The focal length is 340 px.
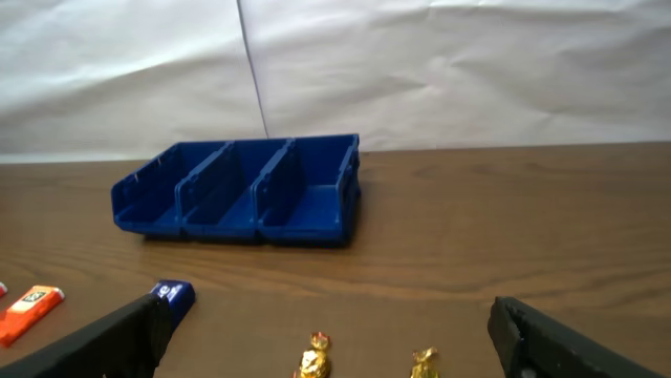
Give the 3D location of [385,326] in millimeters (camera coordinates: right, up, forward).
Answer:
(44, -115, 295)

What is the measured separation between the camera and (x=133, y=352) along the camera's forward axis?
8.0cm

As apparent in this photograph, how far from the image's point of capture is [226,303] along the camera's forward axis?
341 millimetres

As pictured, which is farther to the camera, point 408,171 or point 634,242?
point 408,171

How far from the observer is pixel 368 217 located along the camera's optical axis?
439mm

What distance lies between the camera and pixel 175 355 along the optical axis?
0.296m

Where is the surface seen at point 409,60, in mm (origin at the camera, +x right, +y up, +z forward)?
(115, 199, 518)

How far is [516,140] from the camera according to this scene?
54.9cm

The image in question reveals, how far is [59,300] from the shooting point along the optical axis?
370 millimetres

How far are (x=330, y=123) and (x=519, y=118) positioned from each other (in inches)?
11.85

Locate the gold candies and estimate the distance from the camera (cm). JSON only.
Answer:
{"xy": [312, 358], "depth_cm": 26.2}

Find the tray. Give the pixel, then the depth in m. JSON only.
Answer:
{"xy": [241, 189], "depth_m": 0.532}

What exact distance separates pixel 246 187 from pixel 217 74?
0.213 metres

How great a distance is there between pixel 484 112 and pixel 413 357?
0.411m

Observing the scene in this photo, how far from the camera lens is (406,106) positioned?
21.84 inches

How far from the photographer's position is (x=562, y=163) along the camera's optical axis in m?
0.495

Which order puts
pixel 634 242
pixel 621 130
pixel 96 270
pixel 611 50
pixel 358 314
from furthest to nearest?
pixel 621 130 → pixel 611 50 → pixel 96 270 → pixel 634 242 → pixel 358 314

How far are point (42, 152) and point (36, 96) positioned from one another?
0.145m

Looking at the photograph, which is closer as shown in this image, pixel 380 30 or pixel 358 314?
pixel 358 314
